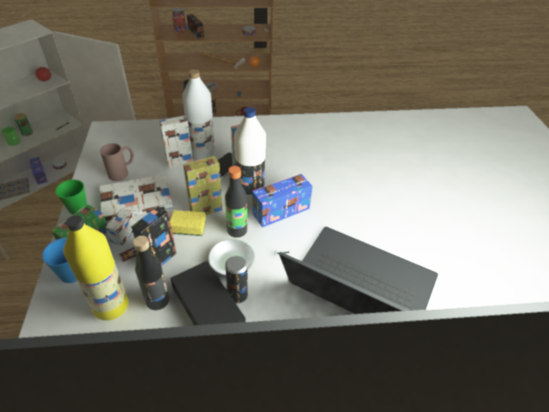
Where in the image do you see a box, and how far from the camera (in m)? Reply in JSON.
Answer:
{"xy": [203, 185], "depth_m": 1.214}

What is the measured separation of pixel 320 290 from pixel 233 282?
0.211 m

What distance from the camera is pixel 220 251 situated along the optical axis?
1.189 meters

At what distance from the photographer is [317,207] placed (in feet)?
4.395

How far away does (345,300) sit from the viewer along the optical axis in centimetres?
101.4

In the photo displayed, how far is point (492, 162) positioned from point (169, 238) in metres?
1.136

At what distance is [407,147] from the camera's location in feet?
5.160

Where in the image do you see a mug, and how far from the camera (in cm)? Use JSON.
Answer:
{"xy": [116, 161], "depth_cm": 134.2}

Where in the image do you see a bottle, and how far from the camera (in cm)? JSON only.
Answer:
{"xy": [236, 205], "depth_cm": 114.7}

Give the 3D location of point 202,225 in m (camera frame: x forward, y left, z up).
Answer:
(1.220, 0.207, -0.055)

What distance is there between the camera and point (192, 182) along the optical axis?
1.186 metres

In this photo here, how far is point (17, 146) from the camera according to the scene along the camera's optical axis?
8.007 ft

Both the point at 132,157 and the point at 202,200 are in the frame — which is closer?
the point at 202,200

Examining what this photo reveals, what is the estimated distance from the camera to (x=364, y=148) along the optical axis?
1.557 meters

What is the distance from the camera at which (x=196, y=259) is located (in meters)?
1.179

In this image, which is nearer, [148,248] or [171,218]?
[148,248]

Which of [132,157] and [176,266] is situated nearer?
[176,266]

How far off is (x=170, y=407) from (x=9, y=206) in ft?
6.874

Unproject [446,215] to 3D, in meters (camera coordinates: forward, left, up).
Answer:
(1.335, -0.526, -0.028)

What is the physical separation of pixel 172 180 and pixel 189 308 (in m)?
0.522
